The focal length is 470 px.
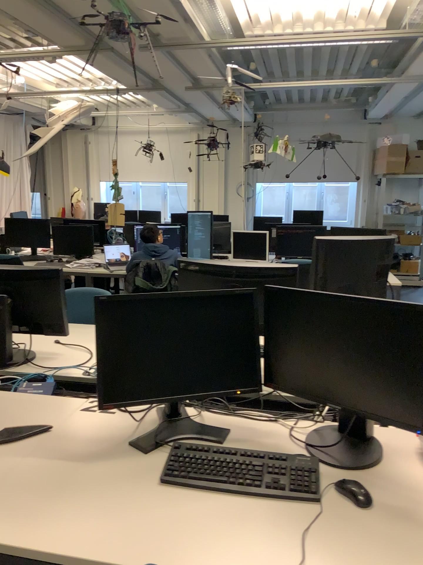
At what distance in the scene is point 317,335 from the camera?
1.50m

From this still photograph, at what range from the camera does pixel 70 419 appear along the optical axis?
5.57 feet

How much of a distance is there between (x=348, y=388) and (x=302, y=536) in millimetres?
458

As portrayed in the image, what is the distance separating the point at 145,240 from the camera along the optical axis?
476 centimetres

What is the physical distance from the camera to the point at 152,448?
152 centimetres

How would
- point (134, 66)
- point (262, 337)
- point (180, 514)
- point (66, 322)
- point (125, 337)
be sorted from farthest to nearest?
point (134, 66), point (66, 322), point (262, 337), point (125, 337), point (180, 514)

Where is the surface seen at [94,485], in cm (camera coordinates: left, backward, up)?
(33, -132, -59)

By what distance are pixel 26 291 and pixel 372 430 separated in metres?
1.67

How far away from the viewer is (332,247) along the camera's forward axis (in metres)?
2.04

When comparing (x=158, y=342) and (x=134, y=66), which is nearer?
(x=158, y=342)

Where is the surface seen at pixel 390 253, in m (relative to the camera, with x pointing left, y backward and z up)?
(-0.81, -2.10, 0.10)

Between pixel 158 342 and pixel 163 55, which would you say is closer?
pixel 158 342

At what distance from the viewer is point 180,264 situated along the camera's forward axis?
2.21 m

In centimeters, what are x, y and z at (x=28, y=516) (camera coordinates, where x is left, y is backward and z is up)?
(47, -120, -61)

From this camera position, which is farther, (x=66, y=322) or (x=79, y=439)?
(x=66, y=322)

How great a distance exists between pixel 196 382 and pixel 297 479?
1.45 ft

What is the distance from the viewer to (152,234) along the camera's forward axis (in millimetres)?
4754

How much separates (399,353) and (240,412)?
683 millimetres

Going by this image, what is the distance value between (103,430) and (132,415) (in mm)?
136

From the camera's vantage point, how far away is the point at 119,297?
1521 mm

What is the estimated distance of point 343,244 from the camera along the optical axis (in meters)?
2.03

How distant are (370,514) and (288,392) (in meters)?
0.47

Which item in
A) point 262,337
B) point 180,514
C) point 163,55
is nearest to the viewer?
point 180,514
